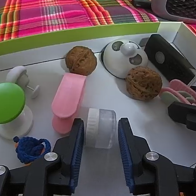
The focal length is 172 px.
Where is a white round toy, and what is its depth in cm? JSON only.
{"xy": [124, 57], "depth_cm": 15.8}
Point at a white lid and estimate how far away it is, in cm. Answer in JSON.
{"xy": [101, 127], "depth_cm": 10.3}
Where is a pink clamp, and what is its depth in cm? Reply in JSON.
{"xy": [70, 98], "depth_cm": 11.8}
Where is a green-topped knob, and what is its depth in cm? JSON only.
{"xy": [4, 98], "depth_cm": 10.3}
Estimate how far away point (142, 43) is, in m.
0.192
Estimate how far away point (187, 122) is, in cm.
11.6
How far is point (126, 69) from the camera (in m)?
0.156
